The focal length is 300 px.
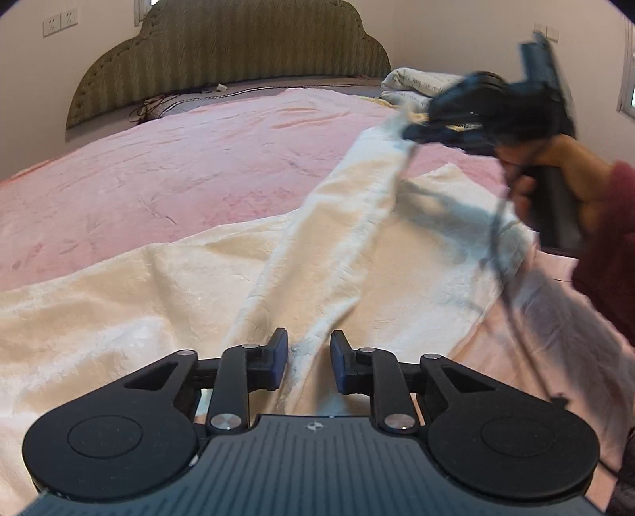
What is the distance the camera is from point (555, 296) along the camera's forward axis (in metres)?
0.198

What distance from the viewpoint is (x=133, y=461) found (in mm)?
40

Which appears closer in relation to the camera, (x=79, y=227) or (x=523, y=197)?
(x=523, y=197)

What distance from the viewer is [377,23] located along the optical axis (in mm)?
1536

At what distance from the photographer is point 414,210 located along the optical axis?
0.910 ft

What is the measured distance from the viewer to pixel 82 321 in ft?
0.500

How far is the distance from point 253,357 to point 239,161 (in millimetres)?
314

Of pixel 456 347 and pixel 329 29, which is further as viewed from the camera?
pixel 329 29

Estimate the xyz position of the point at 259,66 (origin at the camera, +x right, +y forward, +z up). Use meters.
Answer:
(-0.300, 1.289, 1.056)

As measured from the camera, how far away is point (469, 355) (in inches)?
6.29

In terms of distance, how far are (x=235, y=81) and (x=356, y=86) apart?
618 millimetres

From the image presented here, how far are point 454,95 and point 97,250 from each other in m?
0.330

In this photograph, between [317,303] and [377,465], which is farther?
[317,303]

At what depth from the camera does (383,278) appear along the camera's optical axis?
0.678 ft

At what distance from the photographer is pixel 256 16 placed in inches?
42.55

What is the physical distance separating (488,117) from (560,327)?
175mm

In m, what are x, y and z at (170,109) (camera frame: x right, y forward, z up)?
(-0.523, 0.860, 0.561)

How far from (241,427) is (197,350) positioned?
4.29 inches

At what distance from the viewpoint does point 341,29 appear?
140.7 cm

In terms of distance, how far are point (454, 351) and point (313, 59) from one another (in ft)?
5.993

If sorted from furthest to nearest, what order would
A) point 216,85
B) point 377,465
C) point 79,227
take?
point 216,85 > point 79,227 > point 377,465

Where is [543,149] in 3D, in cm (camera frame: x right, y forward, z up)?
(15.7, 14.7, 8.0)

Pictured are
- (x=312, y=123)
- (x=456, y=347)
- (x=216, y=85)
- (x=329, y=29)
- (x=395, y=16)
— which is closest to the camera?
(x=456, y=347)
